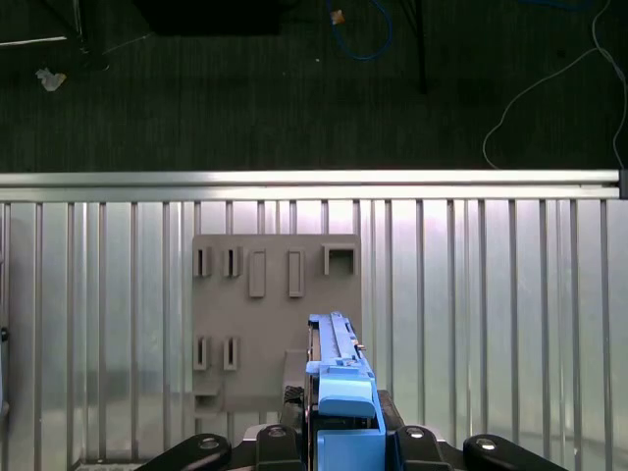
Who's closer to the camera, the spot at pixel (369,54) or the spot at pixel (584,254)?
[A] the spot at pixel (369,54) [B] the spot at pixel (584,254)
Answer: B
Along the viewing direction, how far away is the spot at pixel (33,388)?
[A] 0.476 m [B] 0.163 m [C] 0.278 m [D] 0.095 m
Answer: A
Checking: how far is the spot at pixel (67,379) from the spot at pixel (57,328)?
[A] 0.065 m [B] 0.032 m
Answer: A
